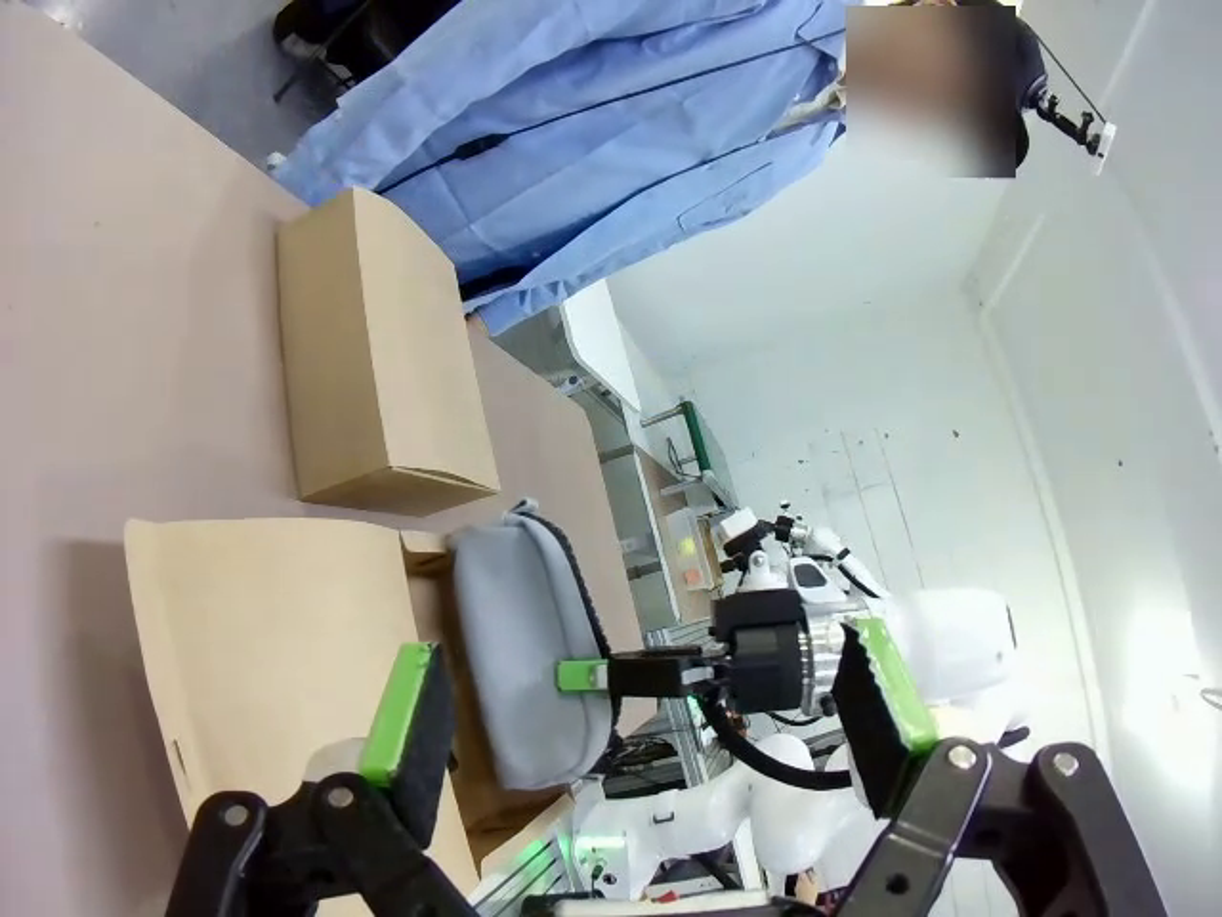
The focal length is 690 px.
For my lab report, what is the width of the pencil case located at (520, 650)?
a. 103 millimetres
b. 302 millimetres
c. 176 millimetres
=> a
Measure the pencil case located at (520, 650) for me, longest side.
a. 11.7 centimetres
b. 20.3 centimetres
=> b
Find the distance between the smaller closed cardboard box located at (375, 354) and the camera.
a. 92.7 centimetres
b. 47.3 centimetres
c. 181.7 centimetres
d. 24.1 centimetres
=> b
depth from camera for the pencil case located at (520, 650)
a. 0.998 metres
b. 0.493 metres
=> b
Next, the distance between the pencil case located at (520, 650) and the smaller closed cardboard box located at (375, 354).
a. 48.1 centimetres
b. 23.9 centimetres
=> b
